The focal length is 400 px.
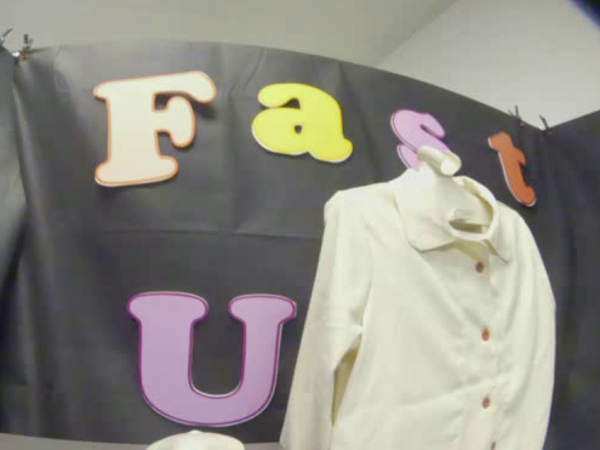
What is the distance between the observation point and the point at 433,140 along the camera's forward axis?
1102 mm

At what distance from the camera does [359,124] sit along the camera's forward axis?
1018 mm

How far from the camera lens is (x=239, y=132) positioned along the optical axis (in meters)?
0.874

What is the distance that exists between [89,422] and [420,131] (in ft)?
3.867

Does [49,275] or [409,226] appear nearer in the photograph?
[409,226]

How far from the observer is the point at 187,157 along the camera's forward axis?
0.807 m

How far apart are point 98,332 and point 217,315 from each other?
0.238 meters

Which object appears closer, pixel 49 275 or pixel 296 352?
pixel 49 275

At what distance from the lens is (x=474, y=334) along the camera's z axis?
1.581ft

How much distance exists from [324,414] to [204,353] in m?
0.392

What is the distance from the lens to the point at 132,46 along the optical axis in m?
0.896

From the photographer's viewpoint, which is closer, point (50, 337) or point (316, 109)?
point (50, 337)

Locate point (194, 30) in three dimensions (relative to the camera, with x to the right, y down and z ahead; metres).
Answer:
(-0.475, -1.386, 2.126)

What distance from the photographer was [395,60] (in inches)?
104.91

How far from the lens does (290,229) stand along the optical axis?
828mm

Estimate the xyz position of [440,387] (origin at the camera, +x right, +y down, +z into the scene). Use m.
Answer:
(0.189, 0.202, 0.431)

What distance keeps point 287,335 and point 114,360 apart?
1.145 ft
